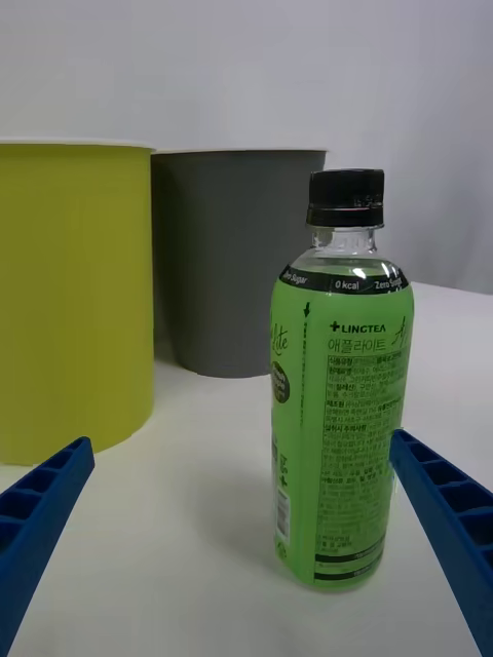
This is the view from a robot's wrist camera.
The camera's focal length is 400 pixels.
Width across the bottle, please. Use cm. Format: JSON
Answer: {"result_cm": 6.0}
How much distance separates the camera from the bottle (cm)? Format: JSON
Answer: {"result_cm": 16.7}
